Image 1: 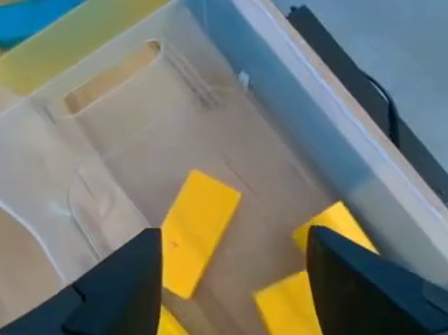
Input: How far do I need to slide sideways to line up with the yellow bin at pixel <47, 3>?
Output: 10.0 cm left
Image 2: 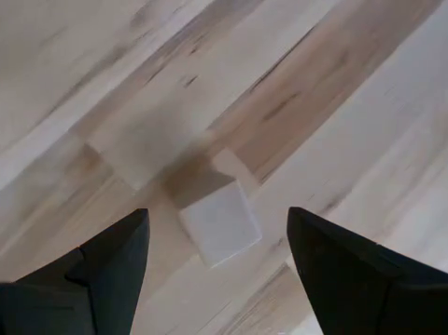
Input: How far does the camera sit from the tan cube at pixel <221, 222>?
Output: 13.2 cm
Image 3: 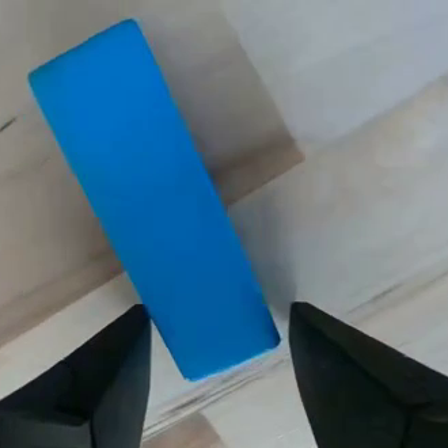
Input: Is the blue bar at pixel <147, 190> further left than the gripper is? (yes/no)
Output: yes
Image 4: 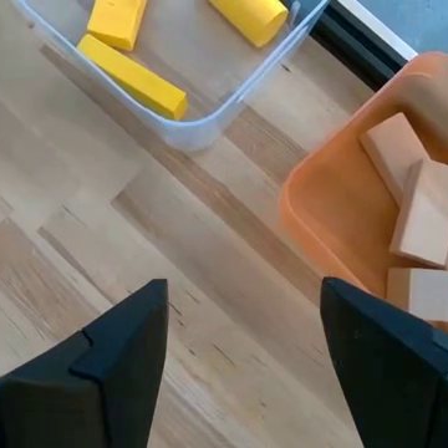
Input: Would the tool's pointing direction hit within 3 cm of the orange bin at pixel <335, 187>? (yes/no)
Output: no
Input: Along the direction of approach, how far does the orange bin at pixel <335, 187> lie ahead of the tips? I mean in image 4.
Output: 17.5 cm
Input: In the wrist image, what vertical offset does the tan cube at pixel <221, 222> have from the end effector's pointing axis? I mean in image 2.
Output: 1.3 cm down
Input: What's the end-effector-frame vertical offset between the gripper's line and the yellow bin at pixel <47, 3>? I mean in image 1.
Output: 5.5 cm up
